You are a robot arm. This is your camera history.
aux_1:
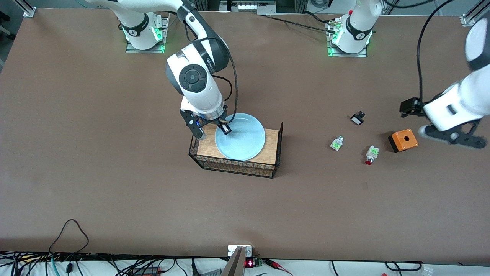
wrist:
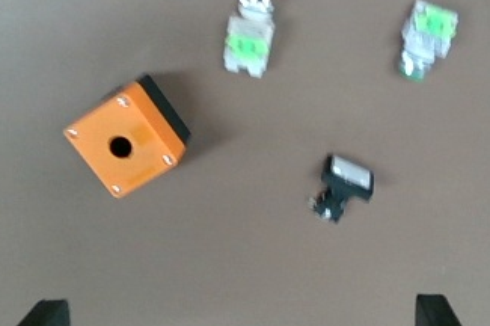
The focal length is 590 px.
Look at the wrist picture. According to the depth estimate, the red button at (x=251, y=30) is 51.0 centimetres from the camera.
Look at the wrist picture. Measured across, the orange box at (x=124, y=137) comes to 9.0 centimetres.
